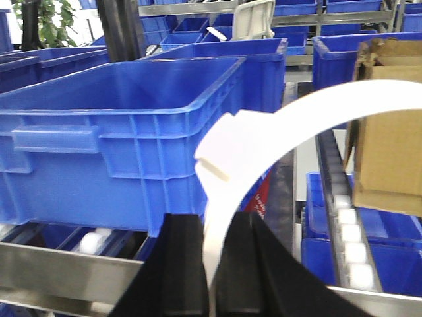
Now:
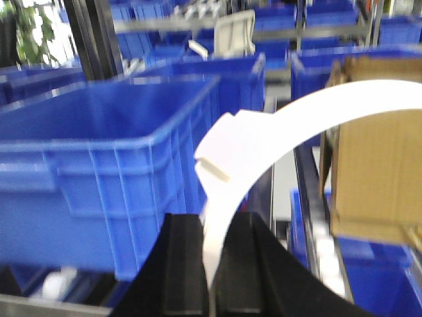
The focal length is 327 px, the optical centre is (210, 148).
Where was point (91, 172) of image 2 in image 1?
[131, 136]
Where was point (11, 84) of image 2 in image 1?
[42, 62]
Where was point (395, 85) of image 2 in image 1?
moved
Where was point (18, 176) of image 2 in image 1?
[64, 137]
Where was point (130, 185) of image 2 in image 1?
[166, 149]
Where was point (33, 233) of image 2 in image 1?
[73, 193]
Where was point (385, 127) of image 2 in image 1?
hidden
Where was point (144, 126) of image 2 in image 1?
[168, 104]
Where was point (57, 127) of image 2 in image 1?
[88, 102]
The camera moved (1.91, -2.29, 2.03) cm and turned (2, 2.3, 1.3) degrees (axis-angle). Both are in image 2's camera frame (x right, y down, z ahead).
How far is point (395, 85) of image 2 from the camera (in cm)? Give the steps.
Match in image 1: it moved, so can't triangulate
Depth ≈ 11.1 cm
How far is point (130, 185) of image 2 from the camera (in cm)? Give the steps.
Match in image 1: (166, 149)
Lens distortion: small
With the camera's turn undone = (166, 149) rotated by (-2, -2.3, -1.3) degrees = (153, 162)
Disparity in x = 153 − 130 = 23 px
Pixels from centre = 153 − 210 = -57 px
Depth = (focal length × move right − pixels from centre × move ahead) / disparity = (327 × 1.91 − (-57) × 2.03) / 23 = (624.57 − (-115.71)) / 23 = 740.28 / 23 = 32.2 cm
